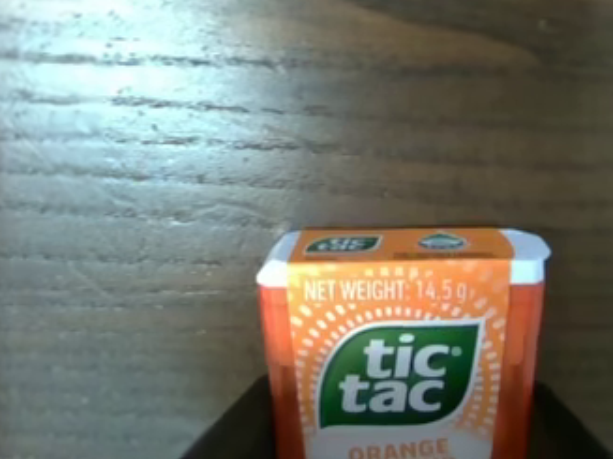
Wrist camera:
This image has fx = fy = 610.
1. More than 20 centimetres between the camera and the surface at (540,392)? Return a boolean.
false
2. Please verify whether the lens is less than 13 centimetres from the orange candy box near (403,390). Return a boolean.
true
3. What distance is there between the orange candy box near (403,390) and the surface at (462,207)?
About 3.2 centimetres apart.
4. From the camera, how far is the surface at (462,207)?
Around 9.5 centimetres.
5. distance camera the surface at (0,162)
9.6 centimetres, roughly.
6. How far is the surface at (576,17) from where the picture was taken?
Looks like 8.6 centimetres.
